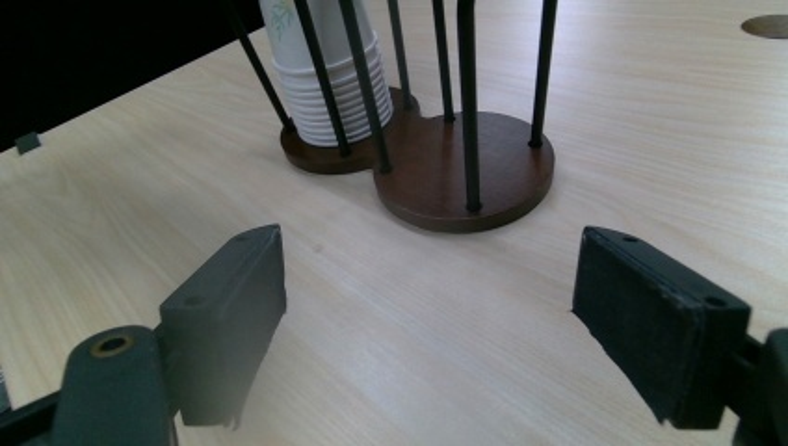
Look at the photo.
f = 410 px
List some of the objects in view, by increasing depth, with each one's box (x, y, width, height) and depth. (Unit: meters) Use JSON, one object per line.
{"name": "brown wooden cup holder", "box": [243, 0, 315, 232], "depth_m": 0.192}
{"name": "white paper cup", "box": [258, 0, 116, 71], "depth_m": 0.229}
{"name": "white paper cup", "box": [271, 35, 110, 52], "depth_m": 0.246}
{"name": "white paper cup", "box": [281, 58, 106, 55], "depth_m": 0.253}
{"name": "white paper cup", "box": [288, 84, 102, 39], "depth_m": 0.259}
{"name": "white paper cup", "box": [297, 97, 95, 50], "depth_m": 0.271}

